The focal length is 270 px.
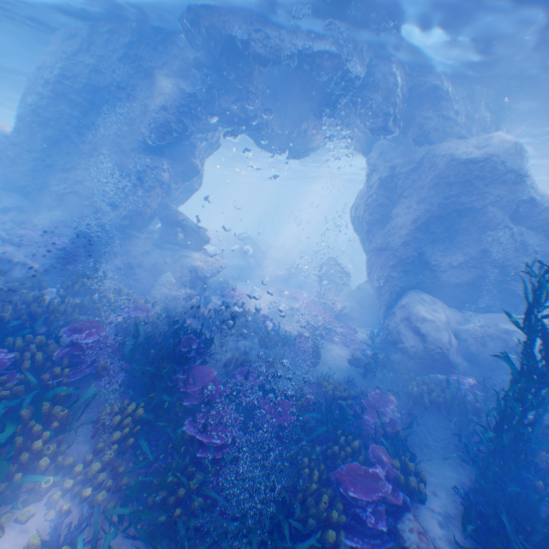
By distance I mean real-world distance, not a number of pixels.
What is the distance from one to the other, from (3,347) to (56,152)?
12431mm

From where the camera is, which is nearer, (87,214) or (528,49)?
(528,49)

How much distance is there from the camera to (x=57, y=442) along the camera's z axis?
15.8 ft

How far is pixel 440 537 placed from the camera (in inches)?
223

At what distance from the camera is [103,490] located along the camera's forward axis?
14.8 ft

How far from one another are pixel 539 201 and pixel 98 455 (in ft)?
49.9

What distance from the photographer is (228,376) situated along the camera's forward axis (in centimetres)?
916

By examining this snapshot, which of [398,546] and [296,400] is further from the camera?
[296,400]

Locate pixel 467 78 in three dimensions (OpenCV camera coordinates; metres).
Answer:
(8.41, -8.52, 11.94)

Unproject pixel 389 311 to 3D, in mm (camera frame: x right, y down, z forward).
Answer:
(5740, 1870, 13758)

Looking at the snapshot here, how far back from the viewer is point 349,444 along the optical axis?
276 inches

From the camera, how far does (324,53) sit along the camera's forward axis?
10117 mm

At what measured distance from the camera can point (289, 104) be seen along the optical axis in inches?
553

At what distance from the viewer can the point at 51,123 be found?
13.4 m

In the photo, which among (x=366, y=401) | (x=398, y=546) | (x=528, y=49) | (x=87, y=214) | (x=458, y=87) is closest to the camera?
(x=398, y=546)

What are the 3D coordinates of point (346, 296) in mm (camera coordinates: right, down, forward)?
(4477, 1367, 17156)

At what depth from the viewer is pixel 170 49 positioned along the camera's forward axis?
12.1 m

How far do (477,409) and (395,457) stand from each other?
3593 mm

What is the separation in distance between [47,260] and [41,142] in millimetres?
6374

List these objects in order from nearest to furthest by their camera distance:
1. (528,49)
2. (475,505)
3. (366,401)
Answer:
1. (475,505)
2. (366,401)
3. (528,49)

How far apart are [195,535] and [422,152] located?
48.9 feet

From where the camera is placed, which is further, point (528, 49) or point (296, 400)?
point (528, 49)

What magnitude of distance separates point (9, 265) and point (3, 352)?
304 inches
